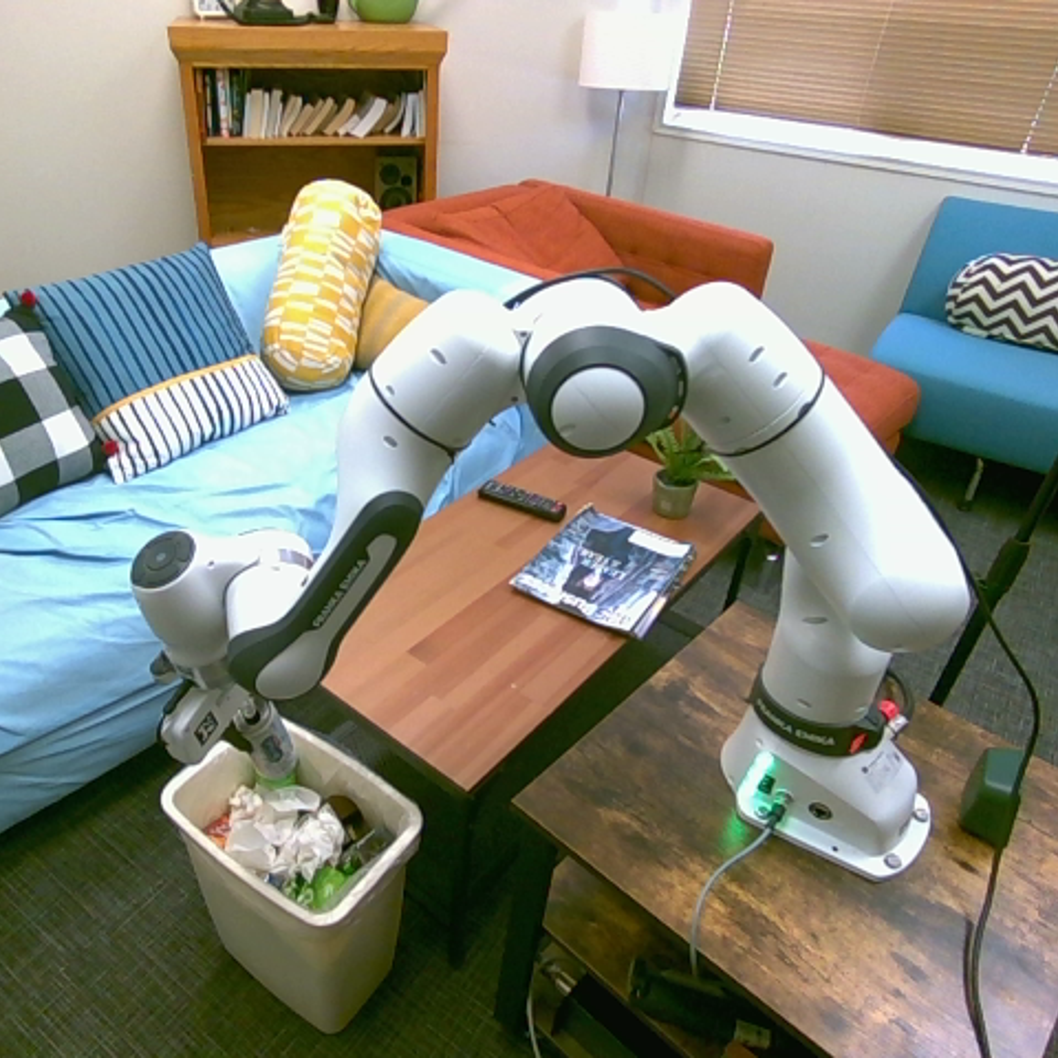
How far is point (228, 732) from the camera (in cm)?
101.3
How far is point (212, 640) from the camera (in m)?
0.886
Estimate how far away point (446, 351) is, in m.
0.714
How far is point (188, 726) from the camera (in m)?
0.926
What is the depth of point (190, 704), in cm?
93.3
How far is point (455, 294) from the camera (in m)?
0.719
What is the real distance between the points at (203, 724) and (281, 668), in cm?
20.6
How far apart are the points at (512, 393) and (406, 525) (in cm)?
14.6
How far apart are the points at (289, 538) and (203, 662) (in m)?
0.156
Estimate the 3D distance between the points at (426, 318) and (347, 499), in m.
0.167
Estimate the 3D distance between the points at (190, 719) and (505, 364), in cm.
50.2
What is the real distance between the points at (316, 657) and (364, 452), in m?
0.200
